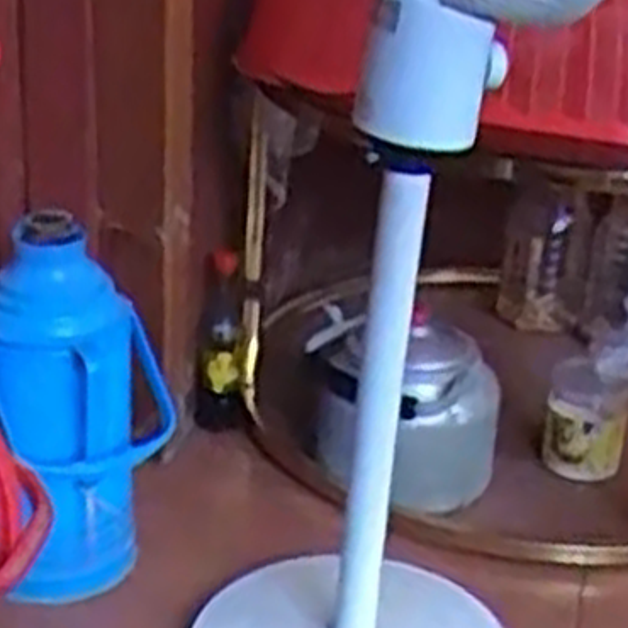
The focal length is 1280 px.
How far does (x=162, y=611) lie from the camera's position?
1284 mm

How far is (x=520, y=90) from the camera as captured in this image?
116.0 cm

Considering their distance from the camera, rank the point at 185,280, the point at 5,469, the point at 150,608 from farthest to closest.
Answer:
the point at 185,280, the point at 150,608, the point at 5,469

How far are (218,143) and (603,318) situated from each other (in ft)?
2.163

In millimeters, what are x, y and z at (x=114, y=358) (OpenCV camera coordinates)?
(-180, 40, 1173)

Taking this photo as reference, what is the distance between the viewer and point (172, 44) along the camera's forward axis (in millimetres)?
1280

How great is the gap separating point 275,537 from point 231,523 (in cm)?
6.0

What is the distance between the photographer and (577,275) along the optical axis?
6.107ft

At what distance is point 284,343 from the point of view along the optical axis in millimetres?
1616

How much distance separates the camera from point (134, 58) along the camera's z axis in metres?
1.269

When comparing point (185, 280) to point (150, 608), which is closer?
point (150, 608)

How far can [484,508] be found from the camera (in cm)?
143.8

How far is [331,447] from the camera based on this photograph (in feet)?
4.590

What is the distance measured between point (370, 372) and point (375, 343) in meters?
0.027

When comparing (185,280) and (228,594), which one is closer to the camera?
(228,594)

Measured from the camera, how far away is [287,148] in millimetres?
1503

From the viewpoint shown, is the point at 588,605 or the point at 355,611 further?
the point at 588,605

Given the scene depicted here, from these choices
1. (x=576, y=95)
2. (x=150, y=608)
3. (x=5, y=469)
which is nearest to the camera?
(x=5, y=469)

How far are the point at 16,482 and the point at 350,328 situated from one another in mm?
485

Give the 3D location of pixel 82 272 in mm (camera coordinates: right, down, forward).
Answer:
(-209, -38, 1172)

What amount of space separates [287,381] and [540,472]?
0.325 metres

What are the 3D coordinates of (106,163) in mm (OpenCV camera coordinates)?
(-209, -152, 1301)

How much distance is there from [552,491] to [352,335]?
32.3cm
